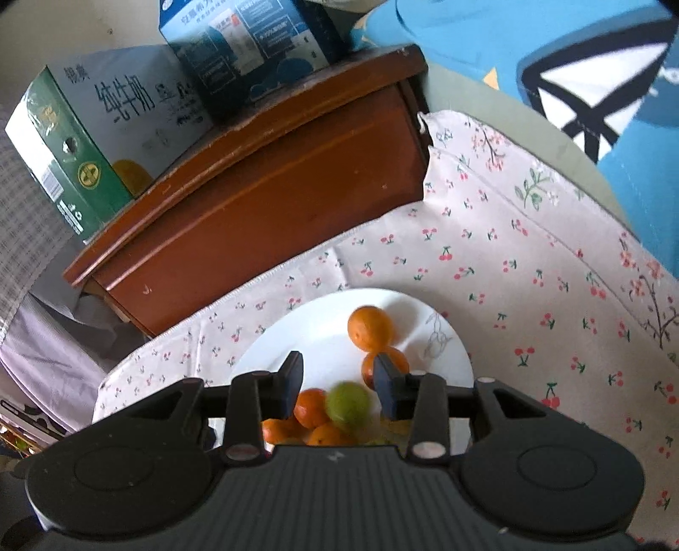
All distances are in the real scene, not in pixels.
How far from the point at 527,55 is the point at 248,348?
329 mm

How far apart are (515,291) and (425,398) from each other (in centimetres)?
17.8

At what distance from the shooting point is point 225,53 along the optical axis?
0.386m

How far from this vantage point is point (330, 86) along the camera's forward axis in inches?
9.46

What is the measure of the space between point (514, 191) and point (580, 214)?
65 millimetres

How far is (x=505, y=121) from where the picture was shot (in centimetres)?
16.8

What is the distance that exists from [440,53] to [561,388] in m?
0.257

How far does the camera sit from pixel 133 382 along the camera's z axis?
0.363m

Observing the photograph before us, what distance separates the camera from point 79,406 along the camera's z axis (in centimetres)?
49.1

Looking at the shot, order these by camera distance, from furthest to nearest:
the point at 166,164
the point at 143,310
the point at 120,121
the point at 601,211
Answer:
the point at 143,310, the point at 166,164, the point at 120,121, the point at 601,211

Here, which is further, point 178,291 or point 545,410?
point 178,291

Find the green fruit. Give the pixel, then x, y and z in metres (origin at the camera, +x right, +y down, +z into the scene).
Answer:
(348, 404), at (0.008, 0.072, 0.181)

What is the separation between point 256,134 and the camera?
25.8cm

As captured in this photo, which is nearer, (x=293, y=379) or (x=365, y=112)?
(x=293, y=379)

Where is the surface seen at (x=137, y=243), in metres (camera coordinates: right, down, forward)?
(-0.230, -0.047, 0.314)

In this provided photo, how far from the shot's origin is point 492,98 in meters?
0.166

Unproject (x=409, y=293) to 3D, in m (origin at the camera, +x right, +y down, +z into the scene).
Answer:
(0.063, 0.008, 0.265)

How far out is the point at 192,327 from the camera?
1.230 ft
